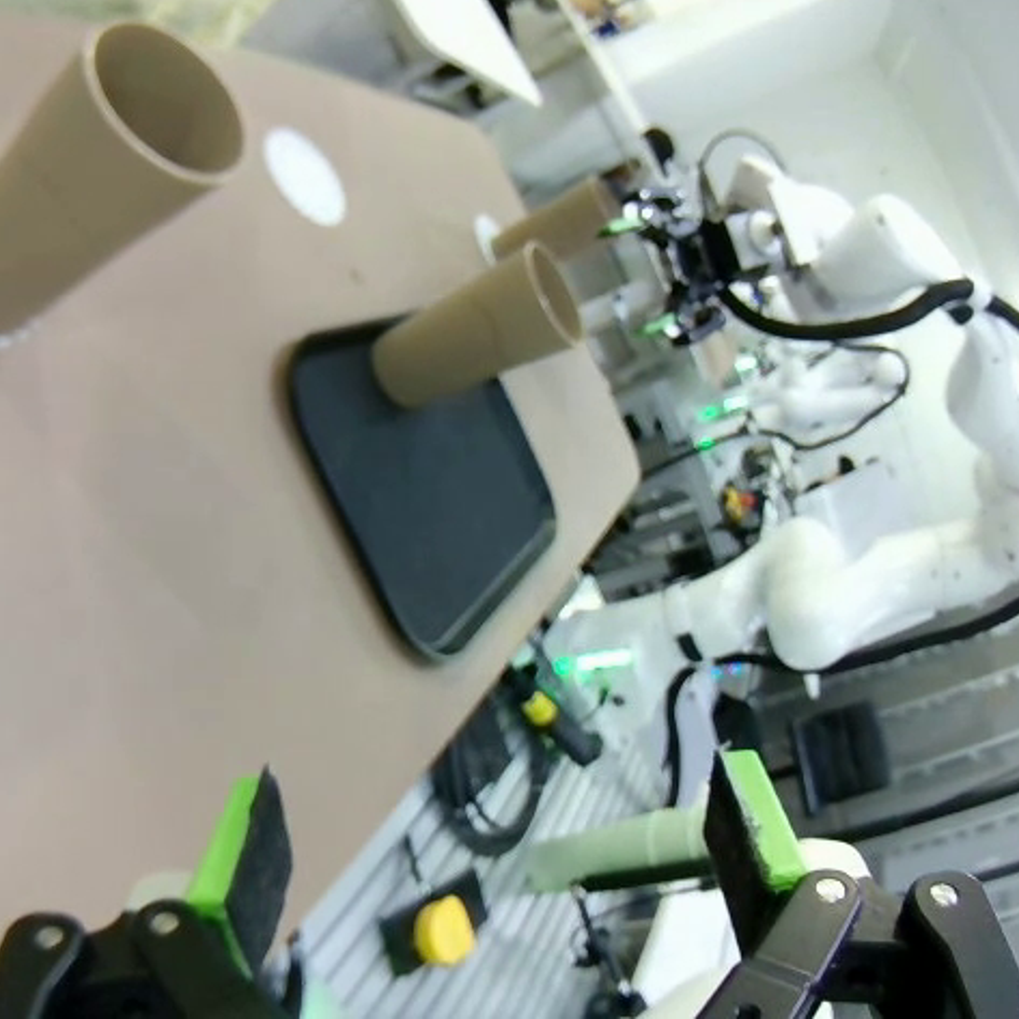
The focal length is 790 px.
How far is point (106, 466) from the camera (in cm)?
39.0
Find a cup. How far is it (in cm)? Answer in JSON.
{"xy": [513, 317], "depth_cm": 55.2}
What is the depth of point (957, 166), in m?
3.682
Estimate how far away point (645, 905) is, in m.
1.002
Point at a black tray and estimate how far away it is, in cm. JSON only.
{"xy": [438, 492], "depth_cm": 65.8}
